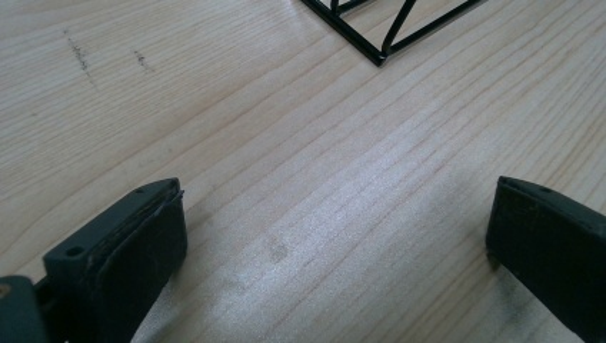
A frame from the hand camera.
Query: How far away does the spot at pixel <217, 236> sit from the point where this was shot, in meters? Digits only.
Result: 0.10
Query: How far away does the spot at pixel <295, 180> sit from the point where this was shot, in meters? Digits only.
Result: 0.11
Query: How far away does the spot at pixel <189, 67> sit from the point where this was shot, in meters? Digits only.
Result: 0.13
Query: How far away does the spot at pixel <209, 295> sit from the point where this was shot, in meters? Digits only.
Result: 0.09
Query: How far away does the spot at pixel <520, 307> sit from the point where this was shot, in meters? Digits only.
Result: 0.09
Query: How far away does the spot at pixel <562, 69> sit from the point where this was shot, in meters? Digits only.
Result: 0.13
